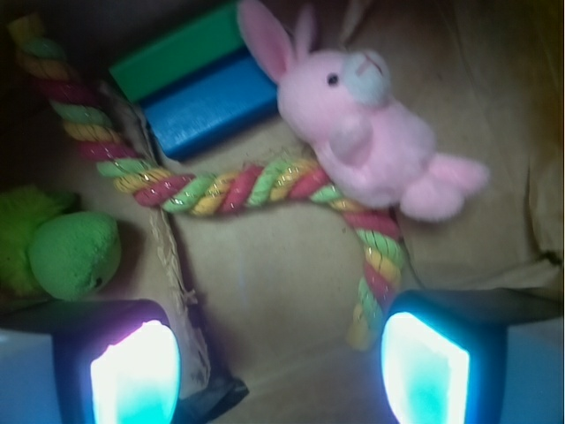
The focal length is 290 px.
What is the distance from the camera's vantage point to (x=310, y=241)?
0.140 m

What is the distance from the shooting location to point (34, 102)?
0.131 m

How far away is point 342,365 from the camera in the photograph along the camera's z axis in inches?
5.44

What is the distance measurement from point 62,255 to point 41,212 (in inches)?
0.92

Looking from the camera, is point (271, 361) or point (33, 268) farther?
point (271, 361)

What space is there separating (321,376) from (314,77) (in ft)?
0.434

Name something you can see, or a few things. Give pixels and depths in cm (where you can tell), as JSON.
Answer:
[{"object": "multicolored rope", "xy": [231, 188]}, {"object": "green plush toy", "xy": [61, 253], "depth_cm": 10.7}]

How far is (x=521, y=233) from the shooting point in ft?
0.426

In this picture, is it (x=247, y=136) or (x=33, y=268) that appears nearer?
(x=33, y=268)

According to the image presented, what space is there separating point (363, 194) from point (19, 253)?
134mm

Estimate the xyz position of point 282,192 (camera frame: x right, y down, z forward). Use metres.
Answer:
(0.006, -0.010, 0.126)

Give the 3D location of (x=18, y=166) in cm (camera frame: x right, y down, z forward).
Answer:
(-12.7, -2.5, 13.8)

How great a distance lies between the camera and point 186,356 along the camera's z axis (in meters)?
0.123

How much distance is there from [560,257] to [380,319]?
83 millimetres

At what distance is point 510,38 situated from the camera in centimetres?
11.3

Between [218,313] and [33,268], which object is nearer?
[33,268]

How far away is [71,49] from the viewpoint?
0.410 ft

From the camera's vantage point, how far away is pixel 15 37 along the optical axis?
0.098 m
